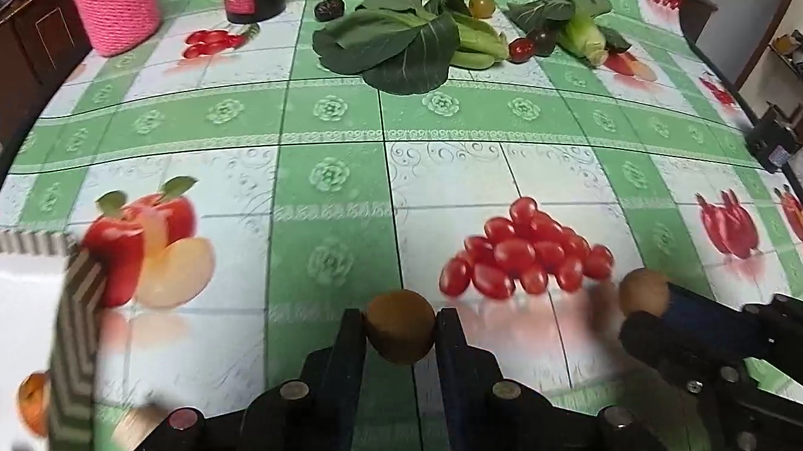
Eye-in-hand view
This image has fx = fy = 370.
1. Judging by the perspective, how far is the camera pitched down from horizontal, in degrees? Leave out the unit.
57
